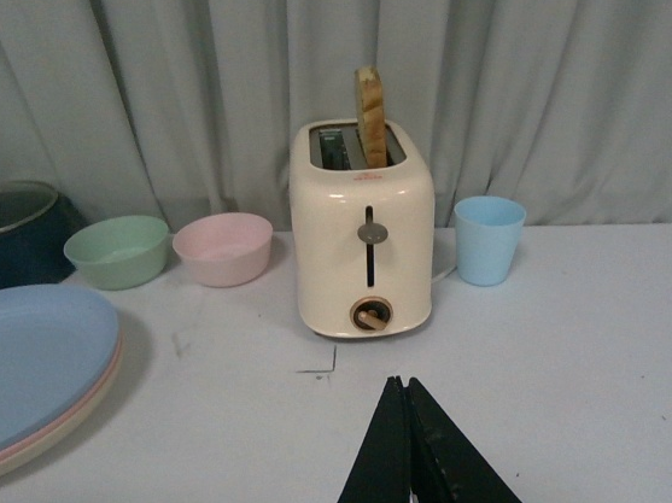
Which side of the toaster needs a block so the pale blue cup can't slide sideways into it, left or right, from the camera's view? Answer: right
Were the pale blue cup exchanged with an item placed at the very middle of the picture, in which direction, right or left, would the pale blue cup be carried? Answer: left
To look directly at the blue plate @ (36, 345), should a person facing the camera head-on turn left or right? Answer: right
